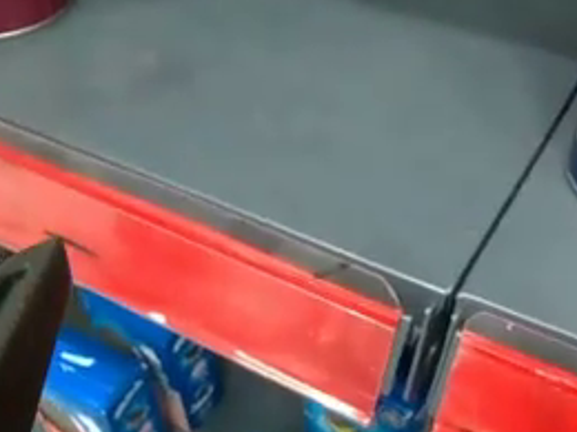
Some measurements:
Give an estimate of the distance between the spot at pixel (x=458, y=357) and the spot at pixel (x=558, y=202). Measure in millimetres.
68 millimetres

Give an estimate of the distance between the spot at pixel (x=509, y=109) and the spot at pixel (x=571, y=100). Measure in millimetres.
25 millimetres

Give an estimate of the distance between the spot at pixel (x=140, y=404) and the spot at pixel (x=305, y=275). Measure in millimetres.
385 millimetres

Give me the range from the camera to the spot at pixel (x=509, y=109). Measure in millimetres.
268 millimetres

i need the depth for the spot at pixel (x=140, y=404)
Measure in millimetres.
564 millimetres

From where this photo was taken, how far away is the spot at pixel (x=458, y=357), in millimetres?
196 millimetres

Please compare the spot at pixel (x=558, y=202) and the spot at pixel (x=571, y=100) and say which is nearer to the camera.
the spot at pixel (x=558, y=202)

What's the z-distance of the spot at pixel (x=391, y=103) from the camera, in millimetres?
277 millimetres

